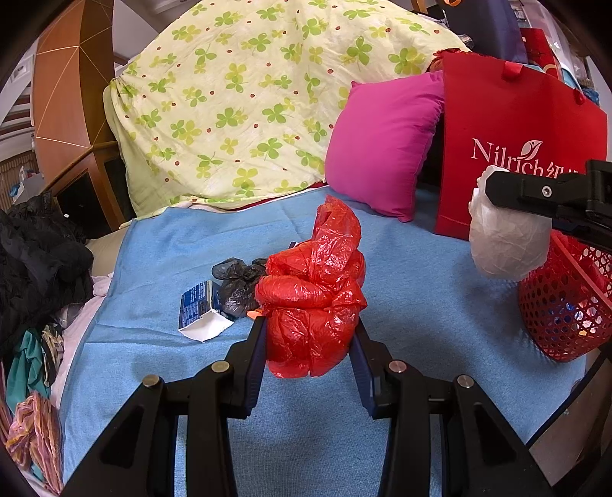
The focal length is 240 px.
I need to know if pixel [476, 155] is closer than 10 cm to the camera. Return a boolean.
False

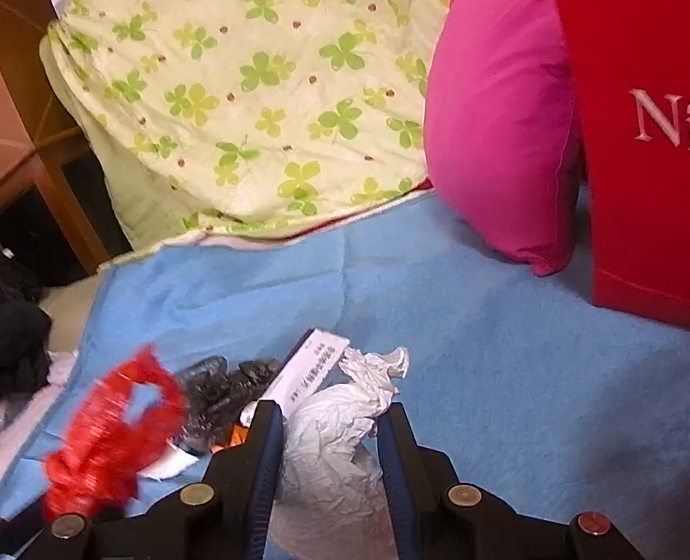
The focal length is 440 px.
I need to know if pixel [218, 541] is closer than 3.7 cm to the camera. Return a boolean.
False

